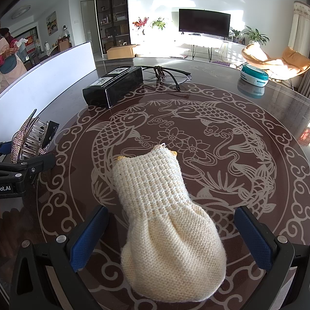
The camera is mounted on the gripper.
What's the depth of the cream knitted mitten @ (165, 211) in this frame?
About 8cm
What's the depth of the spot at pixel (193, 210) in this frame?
About 8cm
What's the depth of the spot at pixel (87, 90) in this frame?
About 22cm
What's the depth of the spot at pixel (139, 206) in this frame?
About 8cm
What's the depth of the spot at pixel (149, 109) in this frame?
About 21cm
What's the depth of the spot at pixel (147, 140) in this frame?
About 17cm
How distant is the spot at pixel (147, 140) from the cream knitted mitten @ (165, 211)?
About 10cm
